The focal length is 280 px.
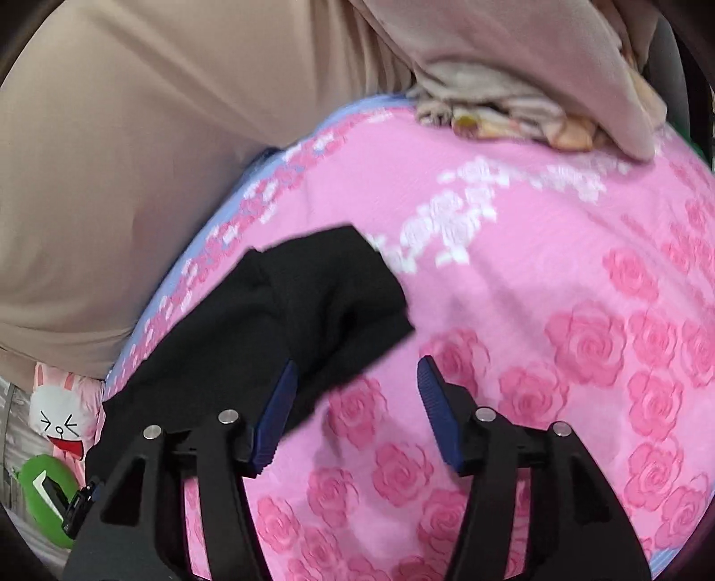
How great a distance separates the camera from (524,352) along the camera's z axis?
10.3 centimetres

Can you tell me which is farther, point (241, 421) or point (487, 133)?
point (487, 133)

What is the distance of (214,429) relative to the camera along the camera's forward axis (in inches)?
2.66

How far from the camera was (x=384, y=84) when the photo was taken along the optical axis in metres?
0.35

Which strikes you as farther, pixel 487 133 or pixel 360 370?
pixel 487 133

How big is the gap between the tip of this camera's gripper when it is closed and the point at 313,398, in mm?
45

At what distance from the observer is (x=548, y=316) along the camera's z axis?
10.3cm

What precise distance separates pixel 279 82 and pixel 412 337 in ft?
1.30

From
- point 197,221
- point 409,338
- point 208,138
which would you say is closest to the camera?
point 409,338

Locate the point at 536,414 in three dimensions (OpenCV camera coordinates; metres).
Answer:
(0.074, 0.049, 0.087)

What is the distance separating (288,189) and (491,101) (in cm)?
26.4

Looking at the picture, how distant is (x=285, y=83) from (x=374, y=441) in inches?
17.34

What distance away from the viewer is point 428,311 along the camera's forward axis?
143 millimetres

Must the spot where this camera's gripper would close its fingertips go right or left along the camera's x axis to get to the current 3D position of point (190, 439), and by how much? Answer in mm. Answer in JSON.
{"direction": "left", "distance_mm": 52}

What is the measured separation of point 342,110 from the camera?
0.37m

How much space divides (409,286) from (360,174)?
14.3cm

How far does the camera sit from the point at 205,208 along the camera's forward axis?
1.520ft

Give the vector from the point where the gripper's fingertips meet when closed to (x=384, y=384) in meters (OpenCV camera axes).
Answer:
(0.014, 0.011, 0.008)

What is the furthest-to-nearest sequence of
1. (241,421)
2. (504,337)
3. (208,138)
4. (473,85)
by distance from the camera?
(208,138) → (473,85) → (504,337) → (241,421)

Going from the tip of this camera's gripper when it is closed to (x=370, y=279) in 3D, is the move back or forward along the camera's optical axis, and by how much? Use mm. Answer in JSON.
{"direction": "forward", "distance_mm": 31}

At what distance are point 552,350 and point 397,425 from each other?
0.263ft

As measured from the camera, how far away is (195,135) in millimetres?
333

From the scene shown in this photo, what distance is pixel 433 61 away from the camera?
224 millimetres

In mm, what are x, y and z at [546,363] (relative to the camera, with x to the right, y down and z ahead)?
(82, 30, 95)

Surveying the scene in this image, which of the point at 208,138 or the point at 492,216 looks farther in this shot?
the point at 208,138

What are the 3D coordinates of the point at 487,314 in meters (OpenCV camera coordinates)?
(0.064, 0.010, 0.123)

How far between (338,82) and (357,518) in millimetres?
494
